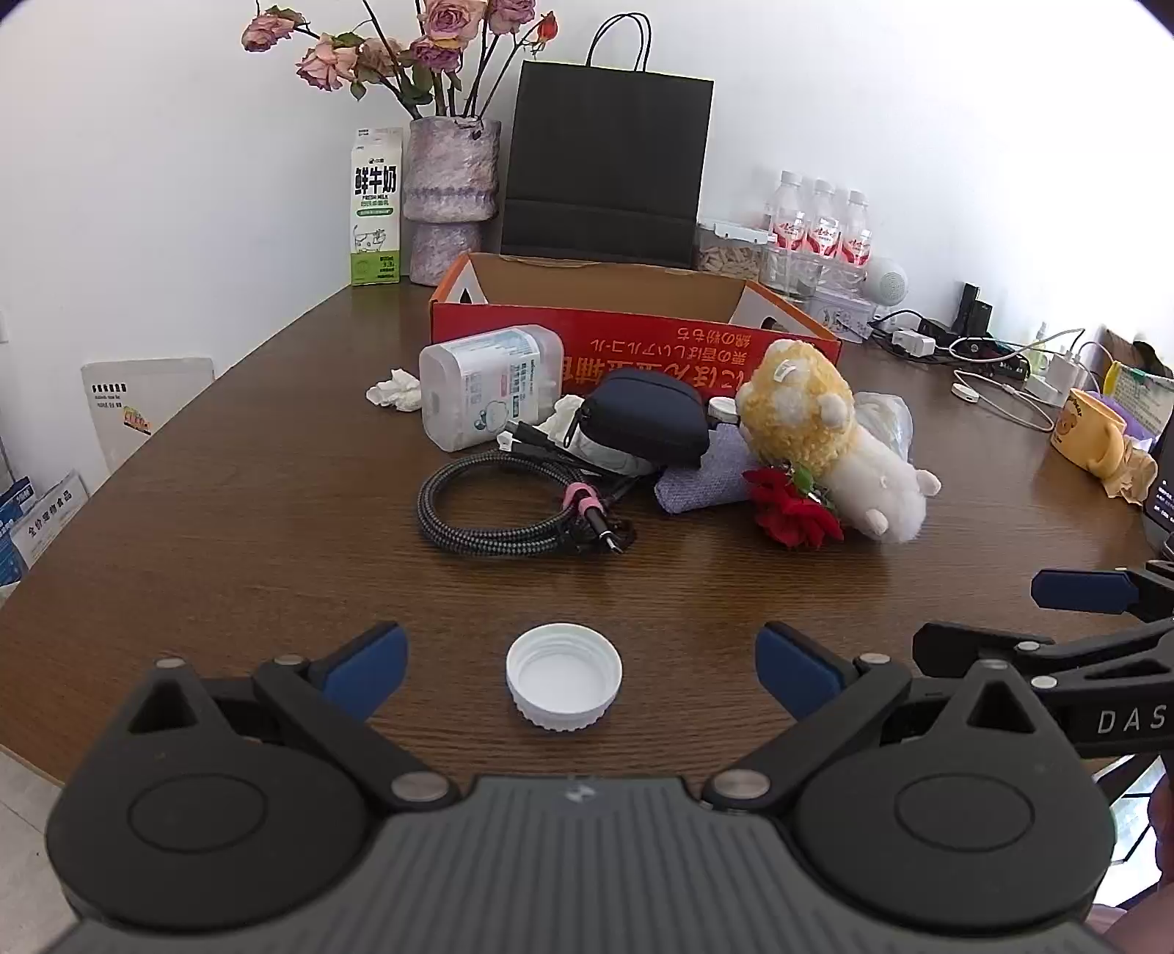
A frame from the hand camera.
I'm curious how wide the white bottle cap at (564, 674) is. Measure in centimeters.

Best guess: 4.1 centimetres.

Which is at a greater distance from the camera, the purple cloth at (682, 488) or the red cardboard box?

The red cardboard box is more distant.

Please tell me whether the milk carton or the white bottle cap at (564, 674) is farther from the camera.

I'd go with the milk carton.

